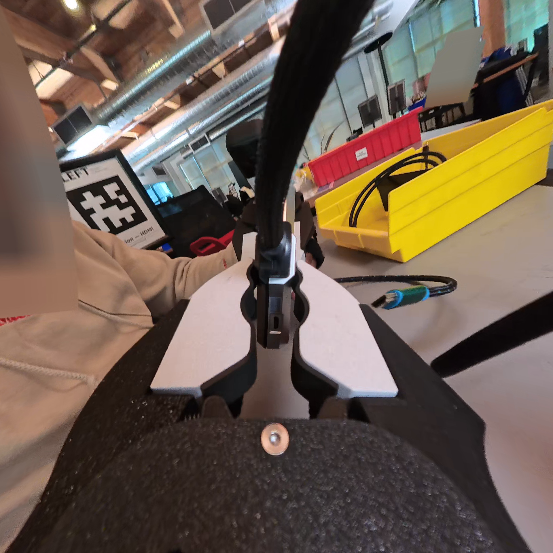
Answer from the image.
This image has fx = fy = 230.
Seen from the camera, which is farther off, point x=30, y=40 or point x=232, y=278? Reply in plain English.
Given point x=30, y=40 and point x=232, y=278, the farther one from the lens is point x=30, y=40.

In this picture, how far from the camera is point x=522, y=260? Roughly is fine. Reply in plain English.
Point x=522, y=260 sits 0.23 m from the camera.

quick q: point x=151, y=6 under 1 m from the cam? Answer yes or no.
No

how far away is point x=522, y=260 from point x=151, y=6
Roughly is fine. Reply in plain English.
The estimated distance from point x=522, y=260 to point x=151, y=6 is 4.19 m.

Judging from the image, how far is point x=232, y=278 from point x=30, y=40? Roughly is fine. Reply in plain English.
Point x=232, y=278 and point x=30, y=40 sit about 4.26 m from each other.

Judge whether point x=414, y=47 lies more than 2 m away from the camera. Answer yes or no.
Yes

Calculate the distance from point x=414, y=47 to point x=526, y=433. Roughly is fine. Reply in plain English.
The segment joining point x=414, y=47 and point x=526, y=433 has a length of 7.32 m.

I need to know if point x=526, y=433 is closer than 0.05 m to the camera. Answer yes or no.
No

